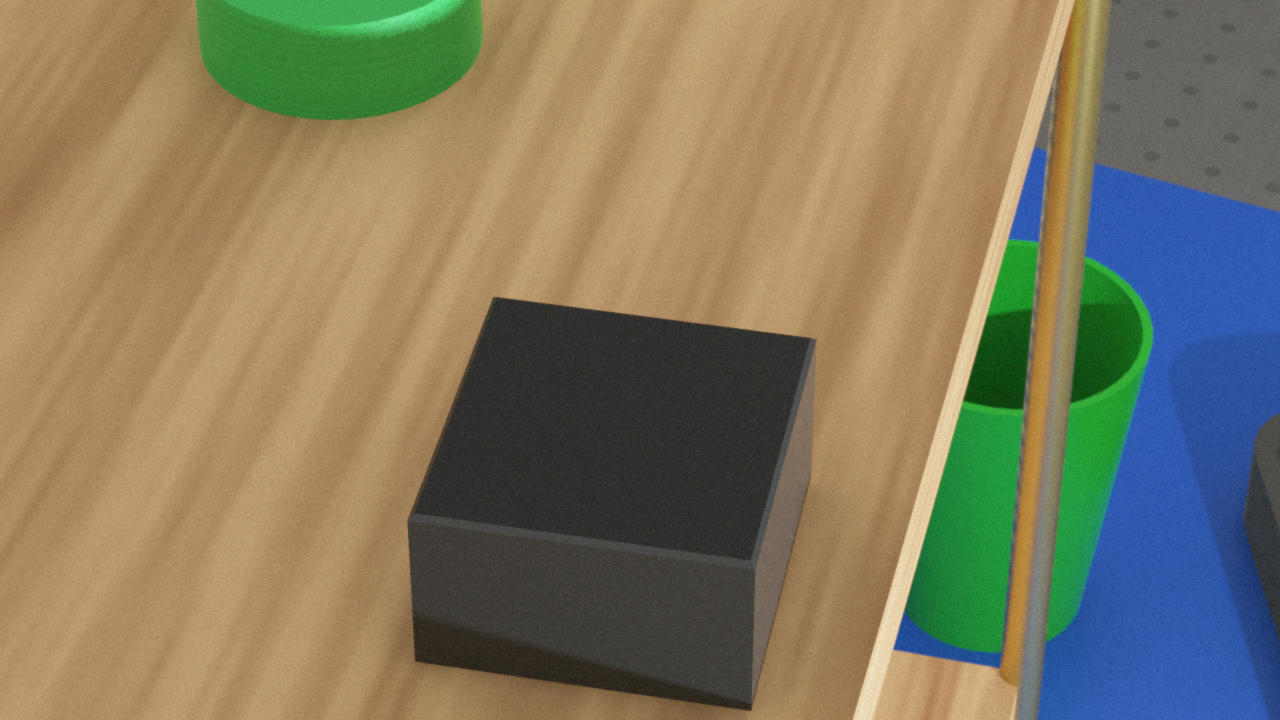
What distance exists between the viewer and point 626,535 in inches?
18.57

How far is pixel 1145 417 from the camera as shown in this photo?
1215mm

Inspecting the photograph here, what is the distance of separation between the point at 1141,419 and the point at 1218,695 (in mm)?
134

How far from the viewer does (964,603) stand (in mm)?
1111

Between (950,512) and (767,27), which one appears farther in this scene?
(950,512)

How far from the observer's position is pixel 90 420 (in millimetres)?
533

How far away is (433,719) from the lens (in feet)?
1.589

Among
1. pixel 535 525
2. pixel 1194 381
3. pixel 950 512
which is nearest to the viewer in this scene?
pixel 535 525

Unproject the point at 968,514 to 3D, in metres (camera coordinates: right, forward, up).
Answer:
(0.101, 1.081, -0.047)

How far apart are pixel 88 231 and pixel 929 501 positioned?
0.143 meters

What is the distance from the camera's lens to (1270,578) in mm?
1138

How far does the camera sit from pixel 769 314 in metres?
0.553

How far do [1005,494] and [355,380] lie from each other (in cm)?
55.4

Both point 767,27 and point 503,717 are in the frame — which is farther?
point 767,27

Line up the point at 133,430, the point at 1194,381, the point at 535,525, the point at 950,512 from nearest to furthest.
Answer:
the point at 535,525
the point at 133,430
the point at 950,512
the point at 1194,381

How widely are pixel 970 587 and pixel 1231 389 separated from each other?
0.170 m

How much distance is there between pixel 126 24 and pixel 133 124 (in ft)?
0.099

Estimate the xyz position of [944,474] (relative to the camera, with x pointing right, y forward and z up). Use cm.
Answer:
(9.3, 107.3, -3.5)

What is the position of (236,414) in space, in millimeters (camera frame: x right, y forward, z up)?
(-61, 534, -8)

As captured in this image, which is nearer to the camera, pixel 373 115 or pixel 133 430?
pixel 133 430

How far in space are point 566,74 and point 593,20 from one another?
0.056 feet

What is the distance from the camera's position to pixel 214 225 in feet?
1.872

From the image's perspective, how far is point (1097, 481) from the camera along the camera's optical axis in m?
1.083
